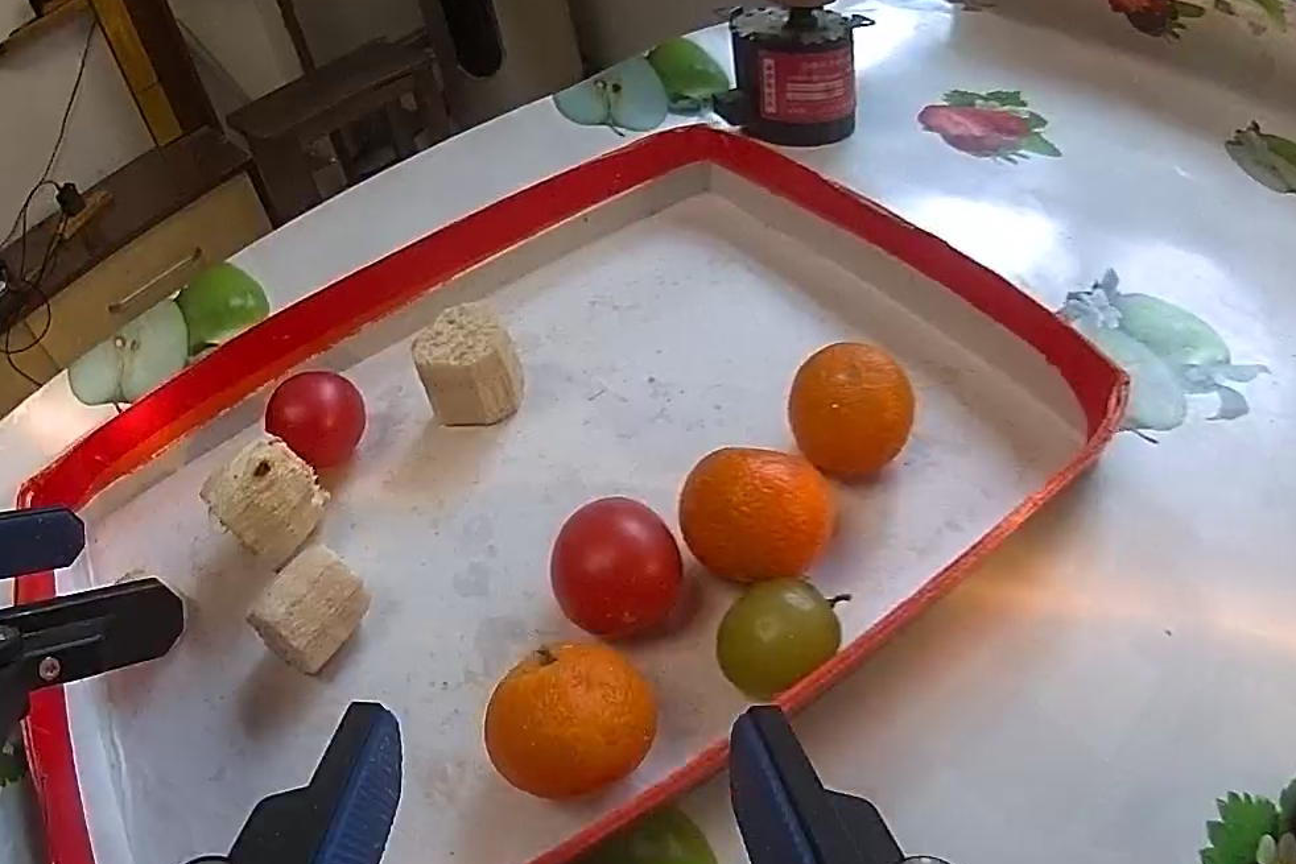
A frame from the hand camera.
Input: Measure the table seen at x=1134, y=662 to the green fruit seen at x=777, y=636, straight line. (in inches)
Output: 3.8
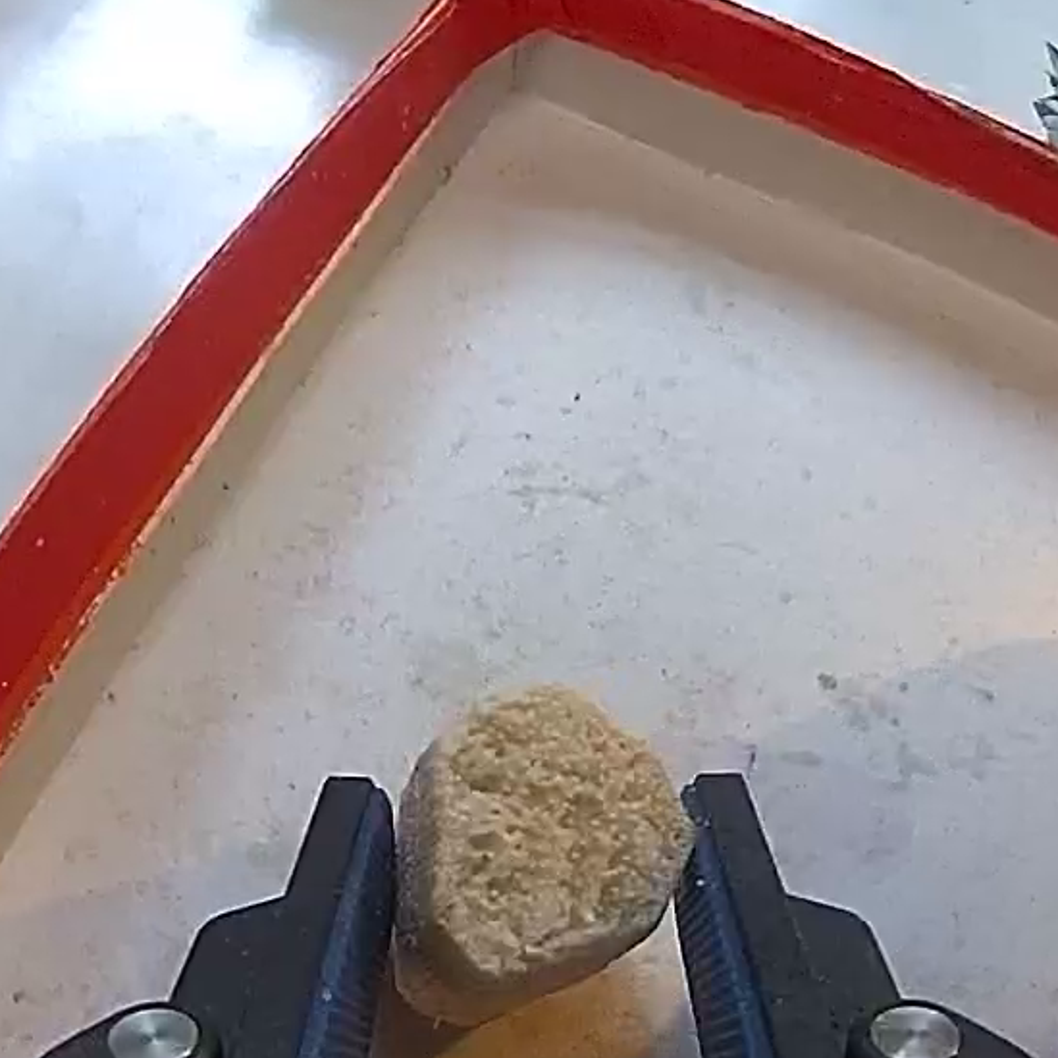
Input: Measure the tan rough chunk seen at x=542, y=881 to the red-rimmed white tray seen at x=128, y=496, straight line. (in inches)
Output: 2.6
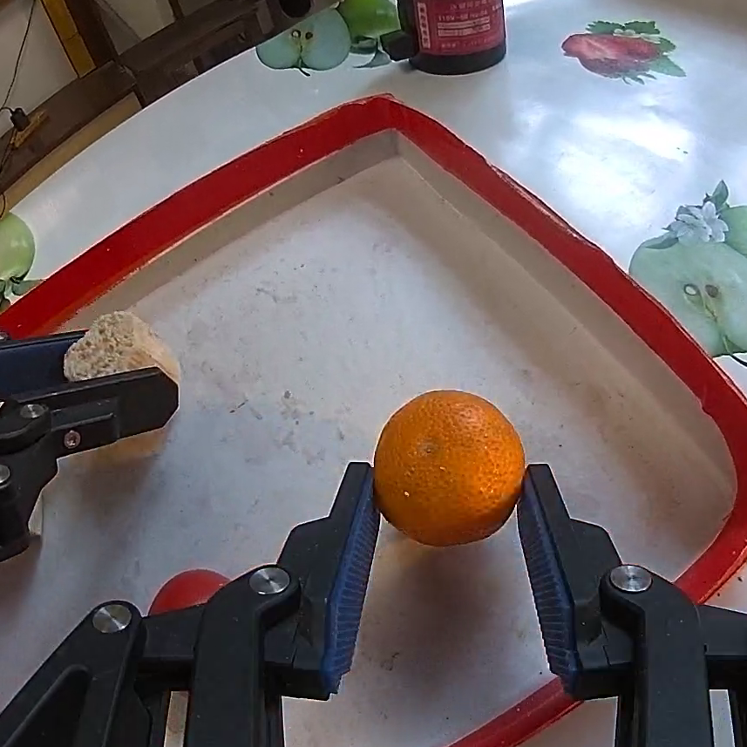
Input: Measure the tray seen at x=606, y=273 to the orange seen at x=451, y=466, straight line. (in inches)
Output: 2.9
